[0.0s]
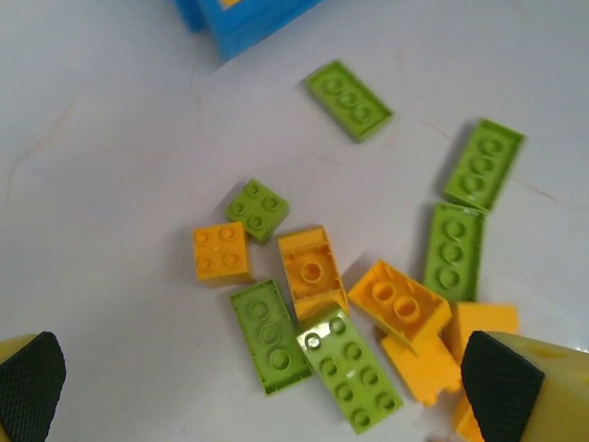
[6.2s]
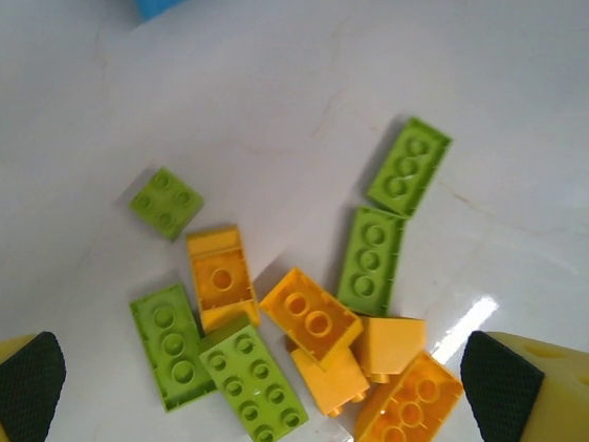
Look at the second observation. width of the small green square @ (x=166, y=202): 3.4 centimeters
